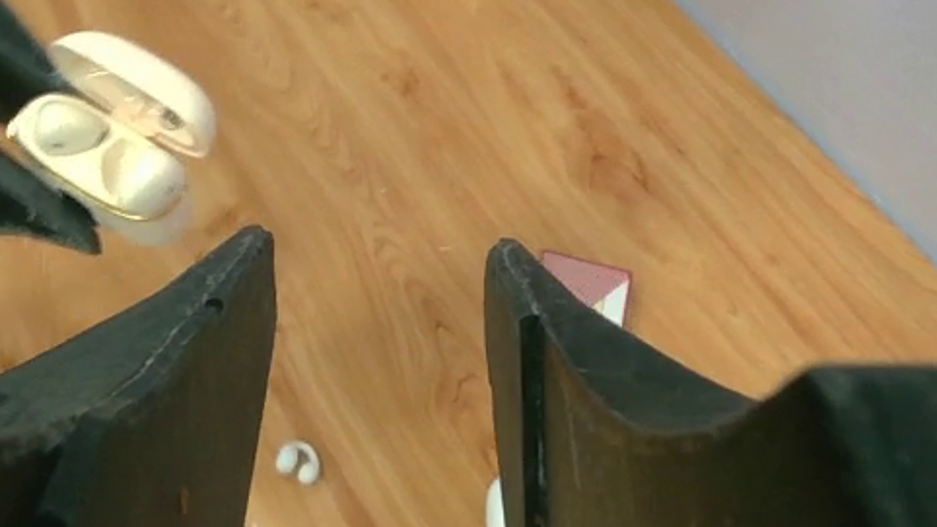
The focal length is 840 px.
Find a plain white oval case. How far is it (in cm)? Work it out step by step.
Position in the image: (102, 139)
Endpoints: (84, 204), (160, 59)
Span in the image = √((160 − 84)² + (204 − 59)²) = 164 px
Actual span ≈ 4.4 cm
Depth = focal length × actual span / span in the image = 840 × 4.4 / 164 = 22.5 cm
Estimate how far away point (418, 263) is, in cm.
59.3
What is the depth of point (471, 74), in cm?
67.9
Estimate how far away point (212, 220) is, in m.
0.607
